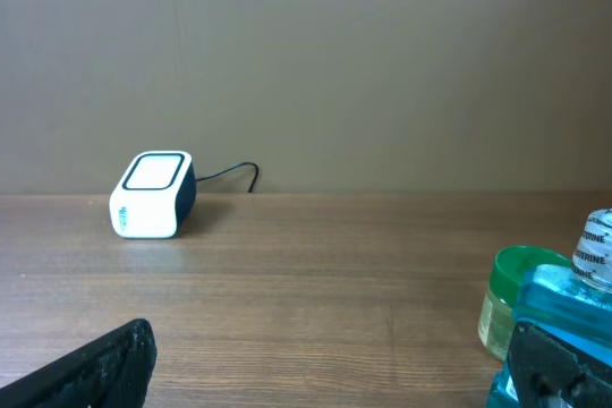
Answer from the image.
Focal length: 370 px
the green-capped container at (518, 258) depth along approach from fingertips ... 18.7 centimetres.
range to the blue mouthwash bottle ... 18.8 centimetres.
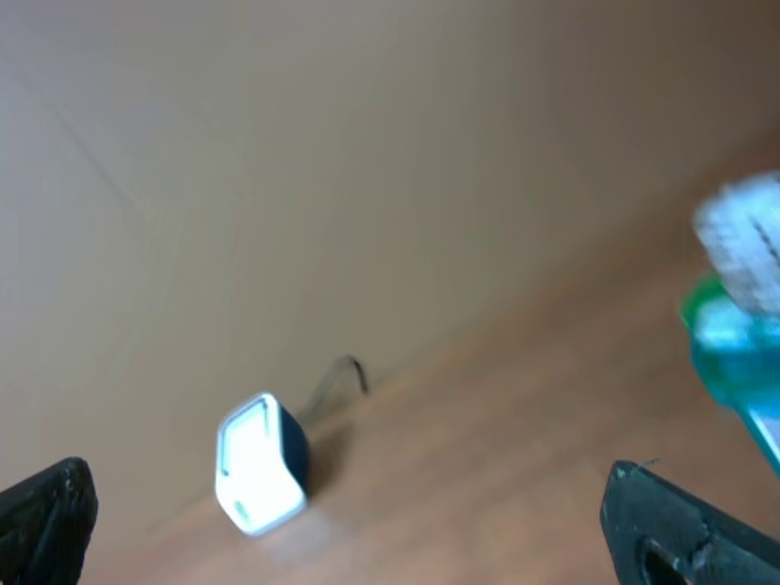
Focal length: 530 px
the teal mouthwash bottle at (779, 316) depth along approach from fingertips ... 7.9 centimetres.
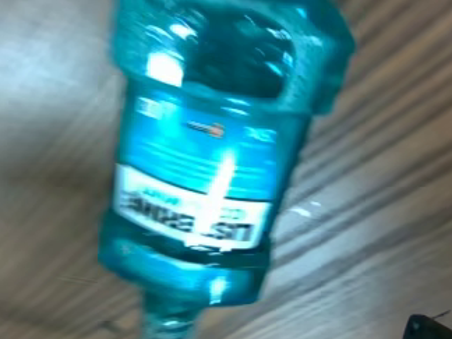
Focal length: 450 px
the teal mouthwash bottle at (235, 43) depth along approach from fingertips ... 6.9 centimetres.
